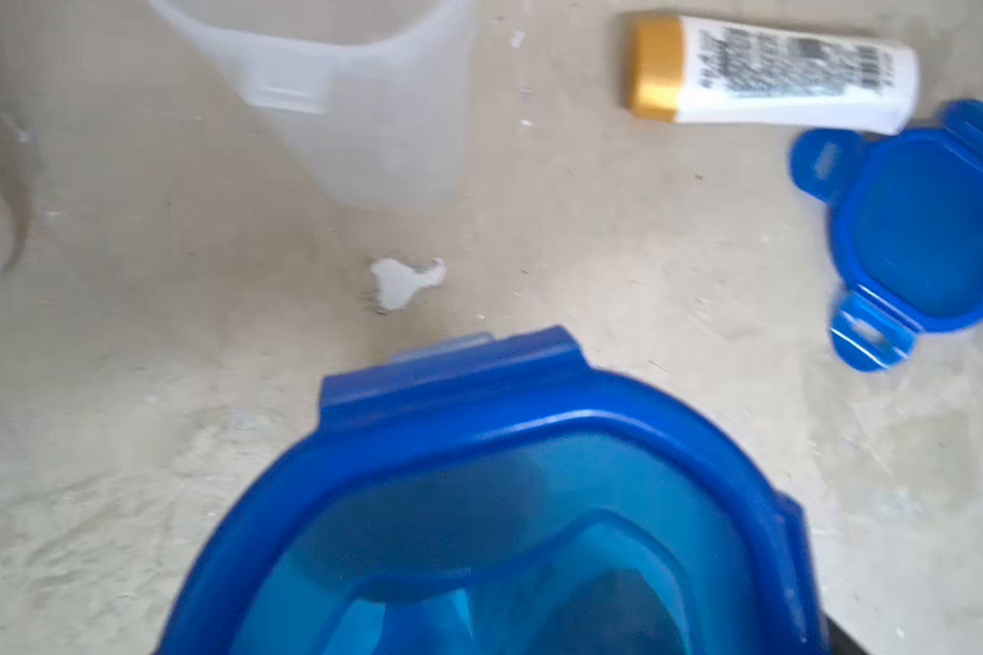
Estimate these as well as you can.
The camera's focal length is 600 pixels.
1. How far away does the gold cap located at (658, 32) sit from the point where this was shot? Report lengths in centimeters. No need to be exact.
25 centimeters
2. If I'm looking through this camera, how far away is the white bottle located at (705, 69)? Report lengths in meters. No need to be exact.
0.25 meters
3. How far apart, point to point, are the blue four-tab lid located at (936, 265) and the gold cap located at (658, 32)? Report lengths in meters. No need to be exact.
0.16 meters
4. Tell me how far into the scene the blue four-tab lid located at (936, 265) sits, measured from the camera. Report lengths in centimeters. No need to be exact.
26 centimeters
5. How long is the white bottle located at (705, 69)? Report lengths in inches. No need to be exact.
5 inches
